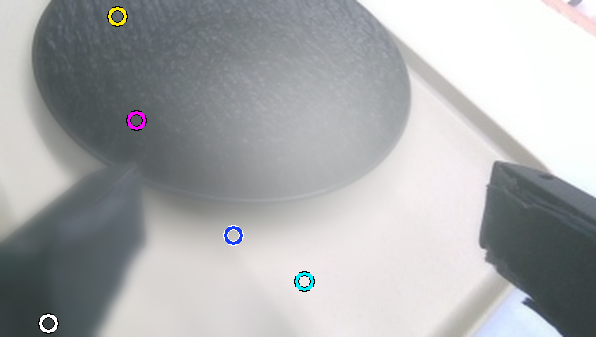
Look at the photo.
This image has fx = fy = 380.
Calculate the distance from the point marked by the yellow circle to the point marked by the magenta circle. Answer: about 83 mm
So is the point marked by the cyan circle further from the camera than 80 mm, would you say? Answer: yes
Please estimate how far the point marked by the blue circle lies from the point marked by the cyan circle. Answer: about 38 mm
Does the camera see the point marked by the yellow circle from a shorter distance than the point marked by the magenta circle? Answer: no
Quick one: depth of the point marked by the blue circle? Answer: about 178 mm
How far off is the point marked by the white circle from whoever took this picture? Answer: about 60 mm
